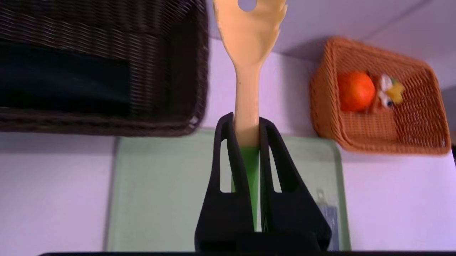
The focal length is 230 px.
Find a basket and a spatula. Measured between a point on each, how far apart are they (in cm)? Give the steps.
Basket: at (406, 130), depth ≈ 49.7 cm
Spatula: at (249, 29), depth ≈ 12.6 cm
Difference across the image ≈ 38.3 cm
Depth difference = 49.7 - 12.6 = 37.1 cm
Distance = sqrt(difference across the image^2 + depth difference^2) = sqrt(38.3^2 + 37.1^2) = 53.3 cm
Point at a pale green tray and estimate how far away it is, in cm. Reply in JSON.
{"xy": [162, 170], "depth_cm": 32.3}
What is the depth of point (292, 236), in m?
0.063
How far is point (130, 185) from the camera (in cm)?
30.4
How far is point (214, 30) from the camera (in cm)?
38.7
